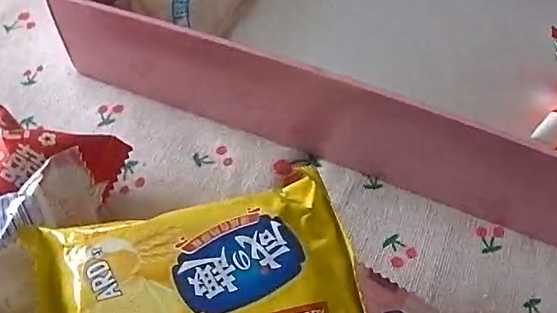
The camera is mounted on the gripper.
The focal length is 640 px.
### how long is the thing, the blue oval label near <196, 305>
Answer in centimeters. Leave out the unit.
3.2

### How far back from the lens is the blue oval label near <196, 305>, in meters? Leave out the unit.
0.153

